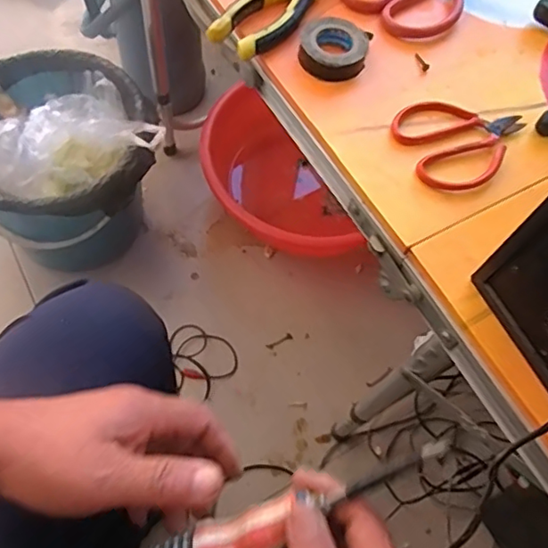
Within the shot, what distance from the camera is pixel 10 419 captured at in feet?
0.996

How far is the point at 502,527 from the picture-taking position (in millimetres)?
813

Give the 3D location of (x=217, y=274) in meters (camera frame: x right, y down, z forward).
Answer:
(-0.096, 0.001, 0.975)

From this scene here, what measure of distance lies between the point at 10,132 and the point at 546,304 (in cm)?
70.7

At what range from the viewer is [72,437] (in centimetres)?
29.9

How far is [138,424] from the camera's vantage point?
1.049 ft

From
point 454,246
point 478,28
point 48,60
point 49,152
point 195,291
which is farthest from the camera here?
point 195,291

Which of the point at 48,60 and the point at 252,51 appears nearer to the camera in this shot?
the point at 252,51

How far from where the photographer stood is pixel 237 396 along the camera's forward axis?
0.886 meters

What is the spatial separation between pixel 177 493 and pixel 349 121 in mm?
290

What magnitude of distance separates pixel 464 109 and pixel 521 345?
19.5cm

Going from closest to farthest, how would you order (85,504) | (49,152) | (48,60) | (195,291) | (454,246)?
(85,504), (454,246), (49,152), (48,60), (195,291)

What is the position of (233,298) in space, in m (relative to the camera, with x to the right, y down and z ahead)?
(-0.069, 0.041, 0.960)

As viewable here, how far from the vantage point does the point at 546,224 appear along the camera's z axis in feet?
1.006

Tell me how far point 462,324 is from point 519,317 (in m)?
0.035

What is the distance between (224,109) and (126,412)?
74.6cm

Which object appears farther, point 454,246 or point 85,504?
point 454,246

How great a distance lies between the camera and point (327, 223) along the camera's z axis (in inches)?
39.91

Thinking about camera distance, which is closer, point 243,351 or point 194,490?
point 194,490

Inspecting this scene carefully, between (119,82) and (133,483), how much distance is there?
0.674 meters

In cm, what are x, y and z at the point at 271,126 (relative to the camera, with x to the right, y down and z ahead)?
(-0.5, -26.9, 102.9)

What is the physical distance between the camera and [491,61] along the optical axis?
0.479 m

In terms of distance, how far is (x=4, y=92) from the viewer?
0.835 meters
